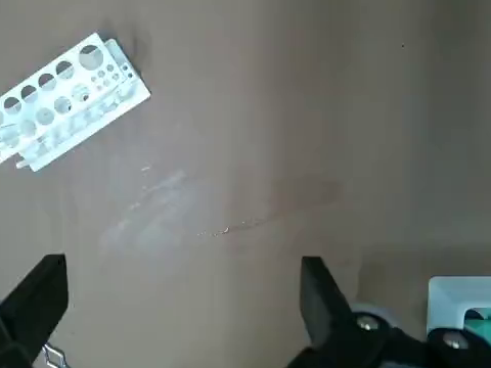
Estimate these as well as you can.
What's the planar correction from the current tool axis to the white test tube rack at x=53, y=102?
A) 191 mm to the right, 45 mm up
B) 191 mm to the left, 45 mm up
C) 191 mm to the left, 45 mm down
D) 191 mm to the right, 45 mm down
B) 191 mm to the left, 45 mm up

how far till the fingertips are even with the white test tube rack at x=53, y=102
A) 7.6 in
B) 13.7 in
B) 13.7 in

